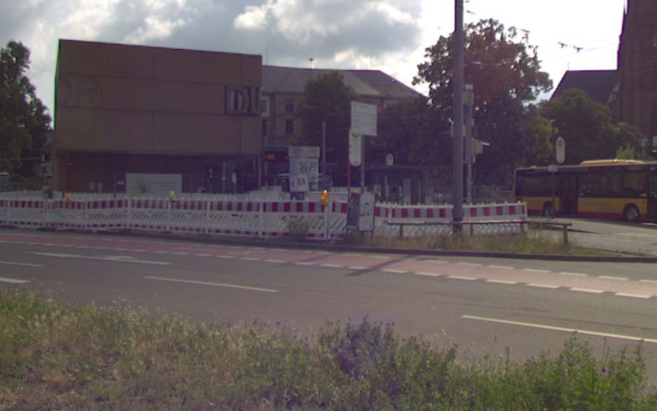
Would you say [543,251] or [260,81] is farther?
[260,81]

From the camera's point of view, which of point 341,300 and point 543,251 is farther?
point 543,251

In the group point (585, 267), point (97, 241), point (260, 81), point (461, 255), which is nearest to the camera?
point (585, 267)

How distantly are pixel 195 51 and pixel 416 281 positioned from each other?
24.4m

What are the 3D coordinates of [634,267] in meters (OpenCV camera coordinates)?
(5.99, 1.19, 14.71)

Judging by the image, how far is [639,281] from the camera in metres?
12.5

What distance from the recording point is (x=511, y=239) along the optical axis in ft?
59.2

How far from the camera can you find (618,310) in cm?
959

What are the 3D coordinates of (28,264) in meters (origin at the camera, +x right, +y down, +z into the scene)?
(-6.00, 1.14, 15.28)

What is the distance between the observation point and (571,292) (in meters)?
11.1

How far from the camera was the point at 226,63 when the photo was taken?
114 ft

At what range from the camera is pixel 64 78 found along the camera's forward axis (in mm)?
32158

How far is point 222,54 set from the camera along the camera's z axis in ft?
113

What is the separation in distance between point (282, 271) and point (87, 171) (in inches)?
976

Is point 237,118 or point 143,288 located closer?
point 143,288

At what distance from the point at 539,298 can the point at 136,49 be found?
87.2 feet

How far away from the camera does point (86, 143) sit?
32517 millimetres

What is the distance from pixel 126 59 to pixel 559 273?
2461cm

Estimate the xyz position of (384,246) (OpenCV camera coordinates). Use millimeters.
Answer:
(1288, 921, 17616)

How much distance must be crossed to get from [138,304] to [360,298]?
3.00 metres

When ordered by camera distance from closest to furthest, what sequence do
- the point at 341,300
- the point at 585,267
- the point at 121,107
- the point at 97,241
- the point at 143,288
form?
the point at 341,300 < the point at 143,288 < the point at 585,267 < the point at 97,241 < the point at 121,107

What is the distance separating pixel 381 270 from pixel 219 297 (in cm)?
388

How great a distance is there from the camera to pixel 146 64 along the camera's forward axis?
3338cm
